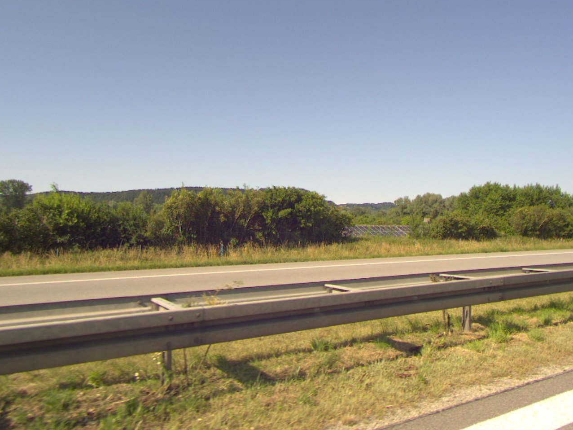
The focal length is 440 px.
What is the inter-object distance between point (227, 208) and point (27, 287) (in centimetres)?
1941

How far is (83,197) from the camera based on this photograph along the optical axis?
24.9 m

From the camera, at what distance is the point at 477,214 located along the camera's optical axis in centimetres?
4223

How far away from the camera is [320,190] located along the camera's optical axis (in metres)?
35.3

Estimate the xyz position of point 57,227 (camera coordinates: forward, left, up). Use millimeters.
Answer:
(23295, 12467, -650)

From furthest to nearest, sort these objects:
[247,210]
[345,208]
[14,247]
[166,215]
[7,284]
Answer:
[345,208]
[247,210]
[166,215]
[14,247]
[7,284]

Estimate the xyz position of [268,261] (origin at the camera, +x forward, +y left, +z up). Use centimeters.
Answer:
(1609, 70, -164)

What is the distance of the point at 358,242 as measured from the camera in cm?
3081

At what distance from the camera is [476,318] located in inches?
251

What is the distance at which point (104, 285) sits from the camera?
9681mm

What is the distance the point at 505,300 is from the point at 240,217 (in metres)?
21.9

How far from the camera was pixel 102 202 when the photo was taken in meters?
25.3

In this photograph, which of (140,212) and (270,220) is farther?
(270,220)

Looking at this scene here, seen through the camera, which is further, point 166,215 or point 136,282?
point 166,215

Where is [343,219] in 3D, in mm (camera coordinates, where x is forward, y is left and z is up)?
(33449, -4172, -314)

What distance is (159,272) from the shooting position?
40.5ft

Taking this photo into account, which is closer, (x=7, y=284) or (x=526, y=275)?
(x=526, y=275)

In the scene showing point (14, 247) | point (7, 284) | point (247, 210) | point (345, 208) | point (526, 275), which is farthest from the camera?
point (345, 208)

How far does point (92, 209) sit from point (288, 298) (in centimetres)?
2361

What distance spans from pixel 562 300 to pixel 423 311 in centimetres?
289

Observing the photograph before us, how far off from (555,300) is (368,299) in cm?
488

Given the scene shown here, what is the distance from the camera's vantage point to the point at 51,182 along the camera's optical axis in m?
24.8

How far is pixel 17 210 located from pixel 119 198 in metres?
5.79
